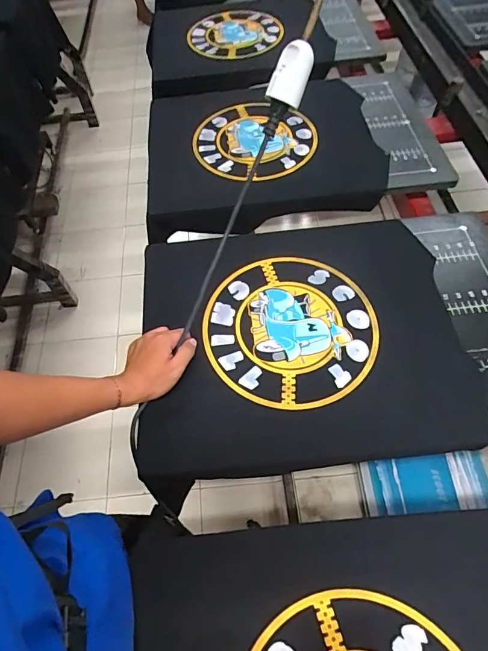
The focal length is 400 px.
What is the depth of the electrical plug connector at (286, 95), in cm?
45.8
